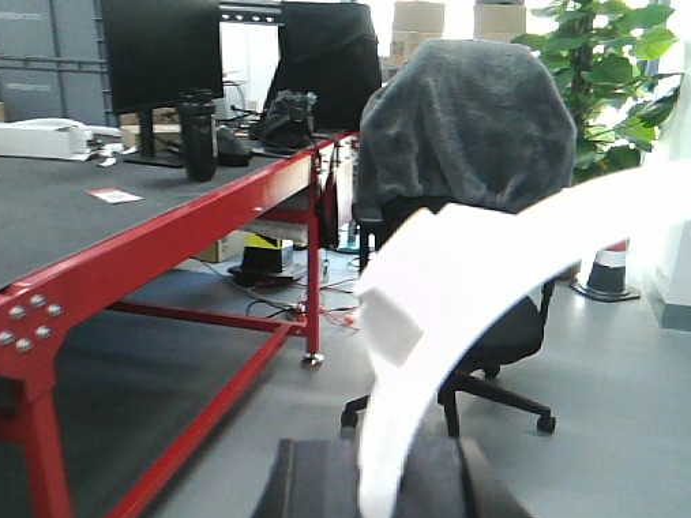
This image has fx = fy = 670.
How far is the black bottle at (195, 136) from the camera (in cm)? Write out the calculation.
Real span ≈ 7.6 cm
Edge pixels: (182, 137), (214, 135)
Span in pixels = √((214 − 182)² + (137 − 135)²) = 32 px
Depth = focal length × real span / span in pixels = 670 × 7.6 / 32 = 159.1 cm
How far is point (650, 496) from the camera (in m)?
1.89
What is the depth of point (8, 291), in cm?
85.9
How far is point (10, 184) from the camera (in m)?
1.34
